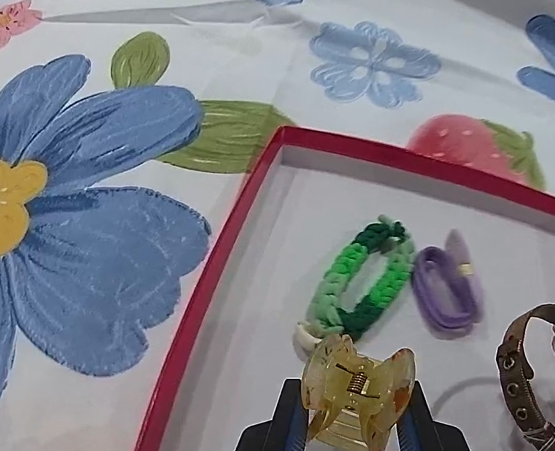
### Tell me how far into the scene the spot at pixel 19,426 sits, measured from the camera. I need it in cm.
13 centimetres

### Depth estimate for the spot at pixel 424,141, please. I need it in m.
0.28 metres

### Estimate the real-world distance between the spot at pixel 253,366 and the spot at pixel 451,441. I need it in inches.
4 inches

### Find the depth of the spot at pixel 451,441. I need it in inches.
3 inches

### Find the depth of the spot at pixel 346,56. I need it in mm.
326 millimetres

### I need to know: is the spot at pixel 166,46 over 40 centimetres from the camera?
no

